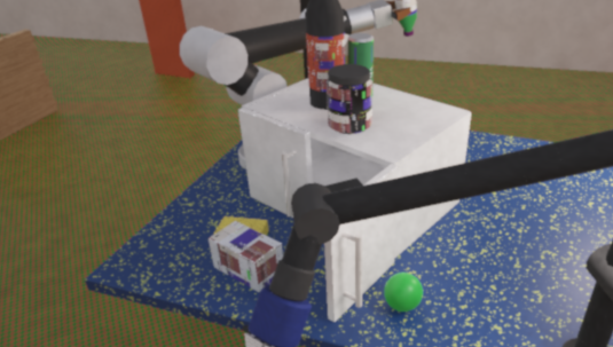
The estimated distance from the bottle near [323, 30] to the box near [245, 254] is 449 mm.
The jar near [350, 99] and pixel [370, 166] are 378 mm apart.
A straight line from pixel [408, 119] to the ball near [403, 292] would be 365 mm long.
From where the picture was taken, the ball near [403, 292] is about 851 mm away.
